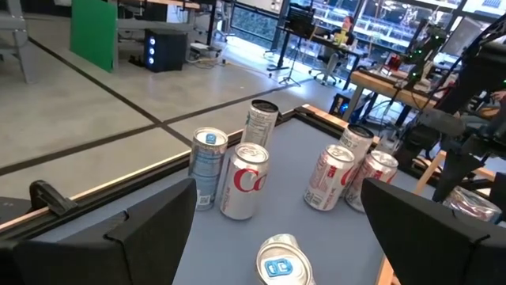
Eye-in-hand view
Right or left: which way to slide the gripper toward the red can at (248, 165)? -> Left
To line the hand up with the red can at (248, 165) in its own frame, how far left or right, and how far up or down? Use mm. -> 22 mm left, then 104 mm down
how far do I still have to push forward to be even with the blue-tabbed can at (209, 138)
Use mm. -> About 279 mm
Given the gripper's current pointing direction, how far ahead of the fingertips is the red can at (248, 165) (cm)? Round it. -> About 26 cm
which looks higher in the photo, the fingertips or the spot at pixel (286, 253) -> The fingertips
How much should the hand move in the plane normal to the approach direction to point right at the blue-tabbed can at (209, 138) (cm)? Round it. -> 8 cm left, then 7 cm down
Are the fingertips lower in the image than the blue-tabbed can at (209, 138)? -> Yes
